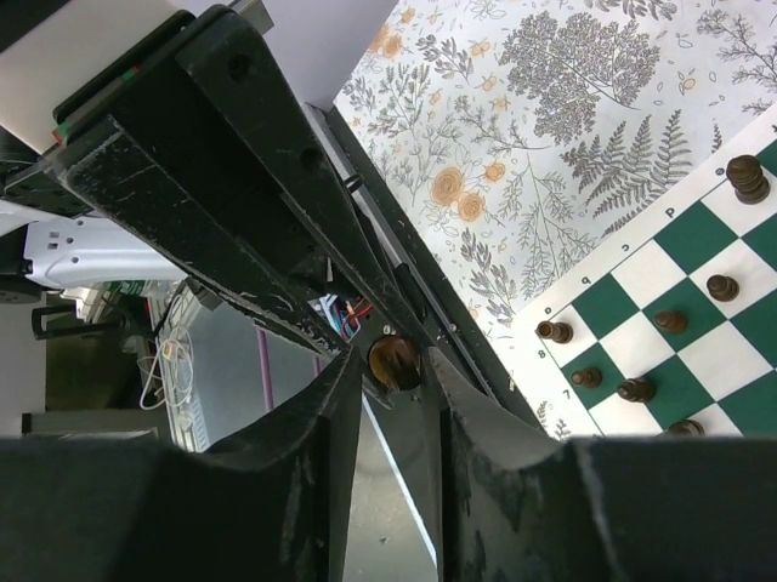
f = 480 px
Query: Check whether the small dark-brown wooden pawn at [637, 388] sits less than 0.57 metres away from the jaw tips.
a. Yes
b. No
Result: a
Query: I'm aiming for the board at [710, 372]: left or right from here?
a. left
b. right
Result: b
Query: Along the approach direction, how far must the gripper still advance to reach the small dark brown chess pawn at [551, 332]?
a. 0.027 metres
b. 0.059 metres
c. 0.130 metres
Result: c
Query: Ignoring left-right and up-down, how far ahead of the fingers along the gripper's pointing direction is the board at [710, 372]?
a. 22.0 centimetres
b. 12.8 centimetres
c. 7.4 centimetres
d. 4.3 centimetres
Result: c
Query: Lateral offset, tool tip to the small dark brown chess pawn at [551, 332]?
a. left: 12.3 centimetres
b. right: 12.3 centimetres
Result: b
